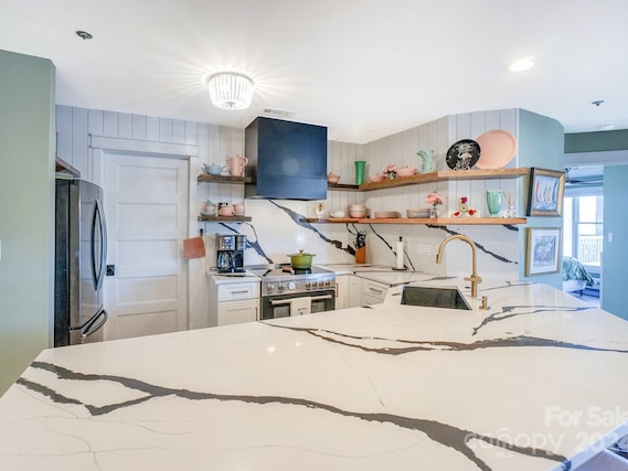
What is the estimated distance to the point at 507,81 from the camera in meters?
2.23

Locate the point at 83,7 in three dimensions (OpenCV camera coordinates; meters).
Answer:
(-1.04, -1.03, 1.41)

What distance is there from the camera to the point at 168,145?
2.94 m

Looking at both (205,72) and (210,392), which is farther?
(205,72)

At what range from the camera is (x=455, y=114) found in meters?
2.84

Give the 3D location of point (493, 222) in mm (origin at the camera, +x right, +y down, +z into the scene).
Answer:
(1463, -108, 2639)

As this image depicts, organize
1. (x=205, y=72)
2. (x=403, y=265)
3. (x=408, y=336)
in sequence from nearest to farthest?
(x=408, y=336) → (x=205, y=72) → (x=403, y=265)

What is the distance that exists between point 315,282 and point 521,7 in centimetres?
230

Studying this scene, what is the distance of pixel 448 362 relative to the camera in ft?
3.32

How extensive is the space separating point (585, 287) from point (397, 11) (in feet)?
23.3

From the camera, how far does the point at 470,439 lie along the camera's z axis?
651 millimetres

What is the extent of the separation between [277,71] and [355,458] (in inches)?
82.1

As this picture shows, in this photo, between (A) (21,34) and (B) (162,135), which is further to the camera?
(B) (162,135)

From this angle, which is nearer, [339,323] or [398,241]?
[339,323]

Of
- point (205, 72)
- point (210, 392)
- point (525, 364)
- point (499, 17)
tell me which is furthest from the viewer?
point (205, 72)

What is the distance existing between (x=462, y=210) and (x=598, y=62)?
4.11 ft

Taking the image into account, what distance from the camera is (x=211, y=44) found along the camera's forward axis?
5.64ft

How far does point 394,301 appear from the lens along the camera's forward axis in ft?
6.08

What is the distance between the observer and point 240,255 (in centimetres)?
309

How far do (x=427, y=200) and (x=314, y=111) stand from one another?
4.20 ft

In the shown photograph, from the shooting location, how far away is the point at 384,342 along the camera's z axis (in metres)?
1.17

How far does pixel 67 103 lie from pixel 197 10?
72.0 inches

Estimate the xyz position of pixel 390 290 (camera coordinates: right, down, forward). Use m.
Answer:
(0.50, 0.37, 2.12)
